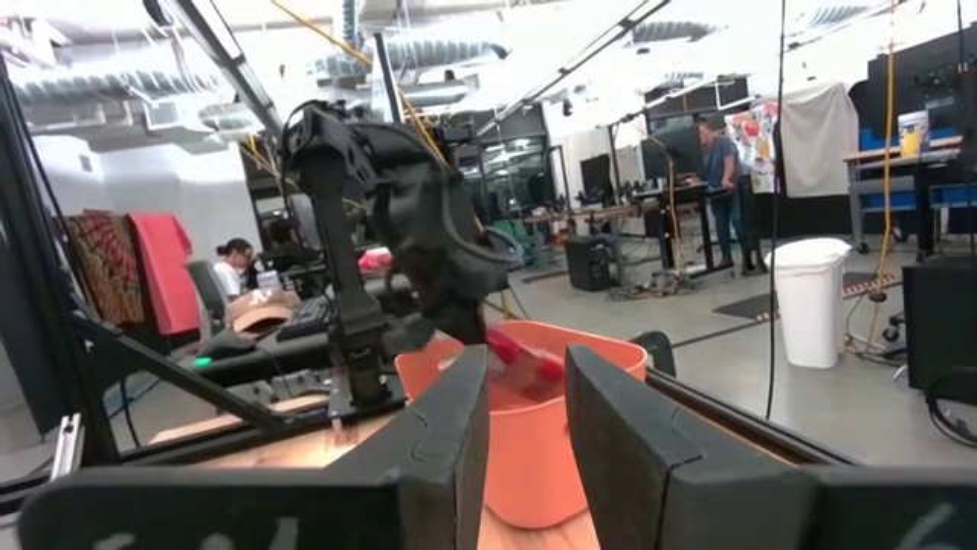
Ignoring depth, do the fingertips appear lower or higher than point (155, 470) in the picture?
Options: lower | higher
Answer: higher
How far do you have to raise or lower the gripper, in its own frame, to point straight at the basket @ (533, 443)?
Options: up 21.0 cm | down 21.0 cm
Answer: down 21.0 cm
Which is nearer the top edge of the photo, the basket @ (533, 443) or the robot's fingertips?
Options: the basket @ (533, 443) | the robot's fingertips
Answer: the robot's fingertips
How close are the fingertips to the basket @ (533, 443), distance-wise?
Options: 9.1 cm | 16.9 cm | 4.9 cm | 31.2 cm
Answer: 31.2 cm
